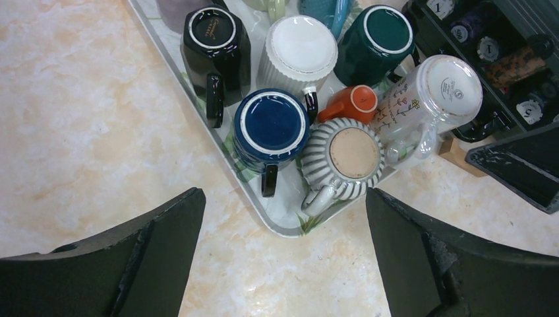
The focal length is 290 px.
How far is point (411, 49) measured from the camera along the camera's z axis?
362 millimetres

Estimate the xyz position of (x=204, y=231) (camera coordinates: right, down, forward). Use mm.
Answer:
(-100, 91, 356)

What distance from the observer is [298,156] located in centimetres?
39.0

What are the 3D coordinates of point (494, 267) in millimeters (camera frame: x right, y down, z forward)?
(44, 23, 59)

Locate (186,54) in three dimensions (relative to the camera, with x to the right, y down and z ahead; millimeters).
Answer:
(-103, -109, 297)

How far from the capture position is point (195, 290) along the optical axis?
0.340 metres

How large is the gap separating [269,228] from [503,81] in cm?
39.0

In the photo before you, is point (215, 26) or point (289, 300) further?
point (289, 300)

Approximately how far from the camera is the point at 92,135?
0.357 m

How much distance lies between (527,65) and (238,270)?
0.458 meters

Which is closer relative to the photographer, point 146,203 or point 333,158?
point 333,158

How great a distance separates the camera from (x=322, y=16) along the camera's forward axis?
40.9 cm

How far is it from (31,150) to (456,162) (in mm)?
576

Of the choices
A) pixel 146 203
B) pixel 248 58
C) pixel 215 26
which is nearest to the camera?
pixel 215 26

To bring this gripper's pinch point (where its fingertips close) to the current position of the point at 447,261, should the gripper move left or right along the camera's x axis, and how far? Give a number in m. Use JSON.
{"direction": "right", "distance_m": 0.044}

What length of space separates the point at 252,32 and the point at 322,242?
315 mm

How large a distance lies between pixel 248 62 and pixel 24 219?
0.315 metres

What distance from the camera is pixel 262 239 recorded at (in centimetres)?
36.7

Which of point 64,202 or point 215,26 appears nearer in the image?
point 215,26

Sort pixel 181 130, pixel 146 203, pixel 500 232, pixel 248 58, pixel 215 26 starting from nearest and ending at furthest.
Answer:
pixel 215 26
pixel 248 58
pixel 146 203
pixel 181 130
pixel 500 232

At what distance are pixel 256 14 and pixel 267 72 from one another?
154mm

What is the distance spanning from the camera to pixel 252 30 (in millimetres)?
421

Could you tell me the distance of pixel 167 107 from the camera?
0.381 metres

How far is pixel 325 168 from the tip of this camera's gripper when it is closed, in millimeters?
177

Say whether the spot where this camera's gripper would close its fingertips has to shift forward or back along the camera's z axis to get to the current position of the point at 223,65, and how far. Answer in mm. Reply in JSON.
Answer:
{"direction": "forward", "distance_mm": 149}

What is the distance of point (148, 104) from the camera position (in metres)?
0.378

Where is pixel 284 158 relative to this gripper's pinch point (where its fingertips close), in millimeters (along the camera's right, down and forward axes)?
(0, -19, 155)
